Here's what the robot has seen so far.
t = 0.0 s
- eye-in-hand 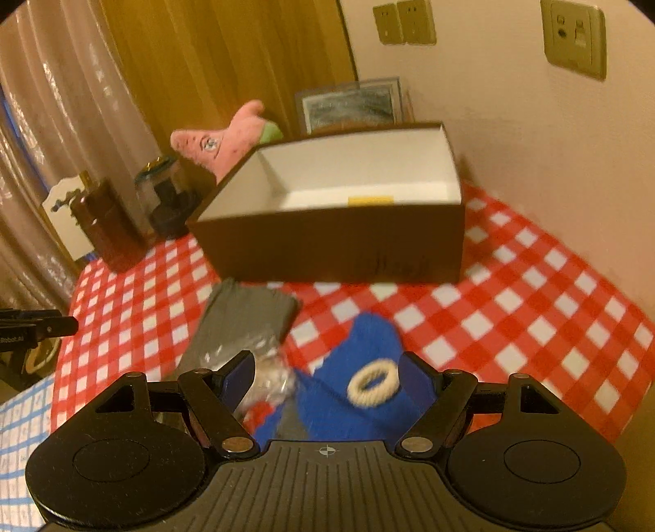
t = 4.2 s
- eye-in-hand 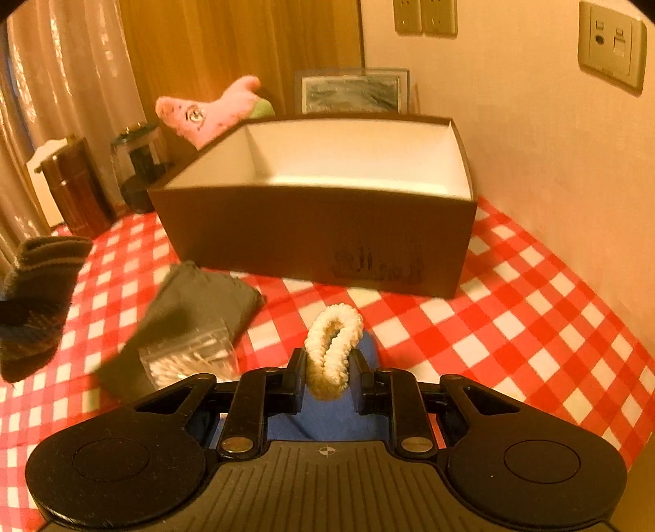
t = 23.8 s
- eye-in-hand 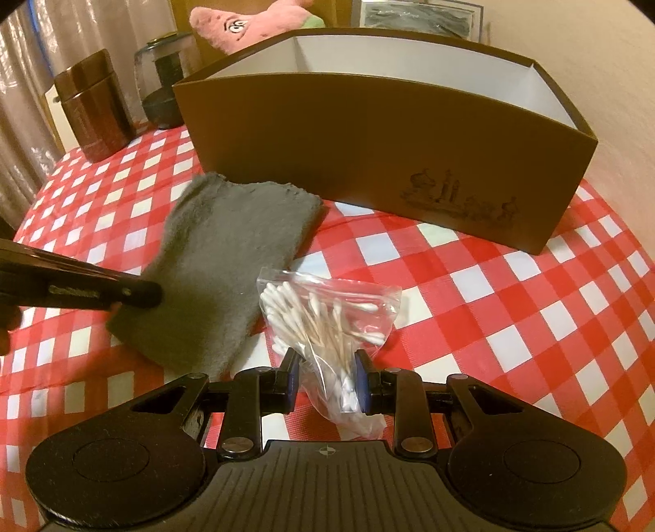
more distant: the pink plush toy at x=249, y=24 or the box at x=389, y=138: pink plush toy
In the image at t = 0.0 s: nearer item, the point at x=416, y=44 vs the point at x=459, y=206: point at x=459, y=206
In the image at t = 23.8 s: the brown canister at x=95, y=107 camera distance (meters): 0.33
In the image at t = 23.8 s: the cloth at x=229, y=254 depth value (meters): 0.23
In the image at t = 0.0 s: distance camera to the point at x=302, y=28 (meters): 0.52
